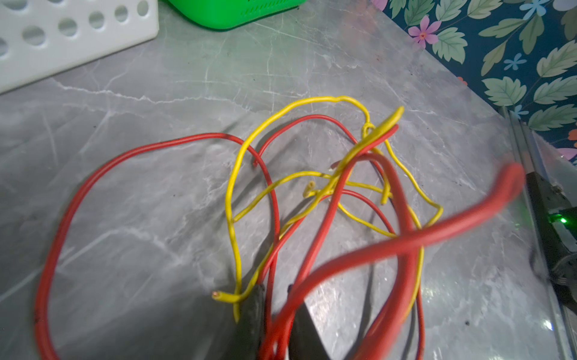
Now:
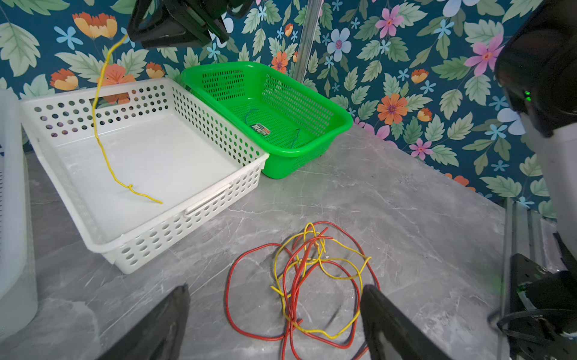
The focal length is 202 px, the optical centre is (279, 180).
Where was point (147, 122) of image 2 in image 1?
out of view
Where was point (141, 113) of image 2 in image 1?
out of view
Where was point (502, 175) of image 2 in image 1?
[511, 76]
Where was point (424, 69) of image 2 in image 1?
out of view
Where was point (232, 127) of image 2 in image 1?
out of view
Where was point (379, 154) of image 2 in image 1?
[380, 30]
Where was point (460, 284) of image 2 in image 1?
[498, 219]
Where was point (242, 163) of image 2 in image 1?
out of view
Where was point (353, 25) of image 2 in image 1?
out of view
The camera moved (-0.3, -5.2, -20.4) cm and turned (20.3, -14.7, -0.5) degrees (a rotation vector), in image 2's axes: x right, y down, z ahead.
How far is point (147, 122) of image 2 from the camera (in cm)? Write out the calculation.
Same point in image 1: out of view, so can't triangulate
Depth ≈ 48.0 cm
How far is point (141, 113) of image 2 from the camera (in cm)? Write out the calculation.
Same point in image 1: out of view, so can't triangulate
Depth ≈ 47.3 cm
